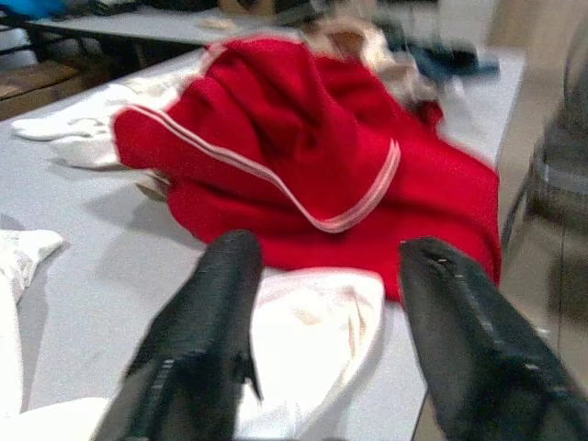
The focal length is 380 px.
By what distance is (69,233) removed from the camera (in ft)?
1.193

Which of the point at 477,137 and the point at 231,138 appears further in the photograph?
the point at 477,137

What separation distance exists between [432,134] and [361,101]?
0.101 metres

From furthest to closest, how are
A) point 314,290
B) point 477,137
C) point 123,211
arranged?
point 477,137, point 123,211, point 314,290

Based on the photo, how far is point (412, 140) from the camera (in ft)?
1.351

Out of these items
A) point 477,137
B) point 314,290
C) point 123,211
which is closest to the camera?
point 314,290

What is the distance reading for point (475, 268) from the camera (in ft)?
0.246

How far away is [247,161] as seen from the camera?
31.6cm

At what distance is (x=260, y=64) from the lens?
0.348 metres

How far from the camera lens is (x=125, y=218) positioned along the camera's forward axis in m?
0.379

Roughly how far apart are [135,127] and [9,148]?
30.3 centimetres

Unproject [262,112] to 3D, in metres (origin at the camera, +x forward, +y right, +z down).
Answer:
(0.338, -0.032, -0.101)

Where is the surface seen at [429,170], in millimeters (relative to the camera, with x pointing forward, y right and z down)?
(372, 133, -53)

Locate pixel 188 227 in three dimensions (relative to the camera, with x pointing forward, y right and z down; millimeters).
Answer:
(346, -102, 4)

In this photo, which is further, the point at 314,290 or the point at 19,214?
the point at 19,214

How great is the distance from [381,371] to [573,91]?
0.972 meters

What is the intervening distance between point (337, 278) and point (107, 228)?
0.237m

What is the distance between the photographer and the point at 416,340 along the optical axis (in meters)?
0.090

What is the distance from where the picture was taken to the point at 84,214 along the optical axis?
38.6 cm

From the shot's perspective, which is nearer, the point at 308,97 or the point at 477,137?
the point at 308,97

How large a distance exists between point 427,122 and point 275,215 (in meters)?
0.281

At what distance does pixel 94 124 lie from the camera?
0.494m

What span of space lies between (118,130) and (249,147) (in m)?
0.117
